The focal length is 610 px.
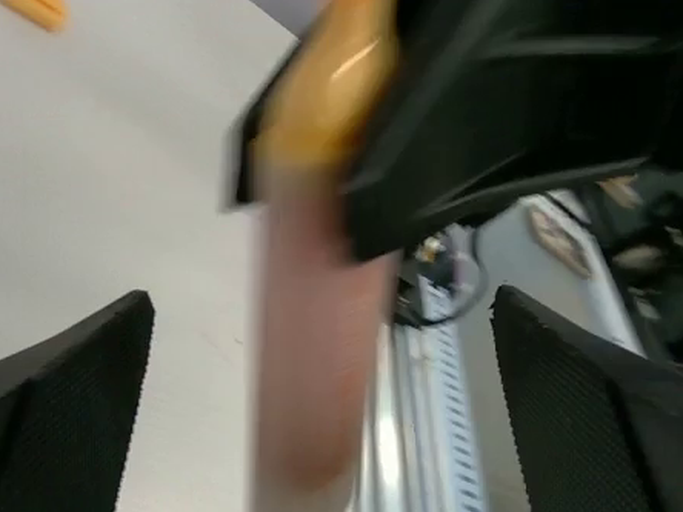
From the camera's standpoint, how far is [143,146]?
0.40 metres

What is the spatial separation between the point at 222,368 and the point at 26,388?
27.1 cm

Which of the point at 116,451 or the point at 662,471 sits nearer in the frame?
the point at 662,471

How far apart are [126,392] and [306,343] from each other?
0.06 m

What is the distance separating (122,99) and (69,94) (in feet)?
0.13

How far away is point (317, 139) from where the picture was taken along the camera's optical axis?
0.258 ft

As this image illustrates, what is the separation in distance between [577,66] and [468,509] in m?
0.41

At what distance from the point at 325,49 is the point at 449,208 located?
2.8cm

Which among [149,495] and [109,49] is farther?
[109,49]

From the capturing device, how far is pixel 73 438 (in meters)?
0.10

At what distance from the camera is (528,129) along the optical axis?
3.84 inches

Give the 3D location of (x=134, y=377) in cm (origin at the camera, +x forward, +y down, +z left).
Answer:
(13.5, 2.7, 4.6)

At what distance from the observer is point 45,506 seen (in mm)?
94

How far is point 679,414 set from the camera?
7.7cm

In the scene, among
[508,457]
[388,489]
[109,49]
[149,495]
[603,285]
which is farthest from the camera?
[603,285]

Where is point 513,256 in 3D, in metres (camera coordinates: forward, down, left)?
(0.764, -0.001, -0.215)

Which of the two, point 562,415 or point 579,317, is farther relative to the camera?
point 579,317

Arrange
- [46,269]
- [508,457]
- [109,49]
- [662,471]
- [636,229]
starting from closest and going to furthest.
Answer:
[662,471] < [46,269] < [109,49] < [508,457] < [636,229]

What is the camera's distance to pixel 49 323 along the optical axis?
0.29 metres

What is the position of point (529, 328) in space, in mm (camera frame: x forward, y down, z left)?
(124, 15, -38)

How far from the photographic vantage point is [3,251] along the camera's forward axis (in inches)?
11.57

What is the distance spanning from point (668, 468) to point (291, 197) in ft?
0.19

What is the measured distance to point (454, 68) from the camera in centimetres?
7.6
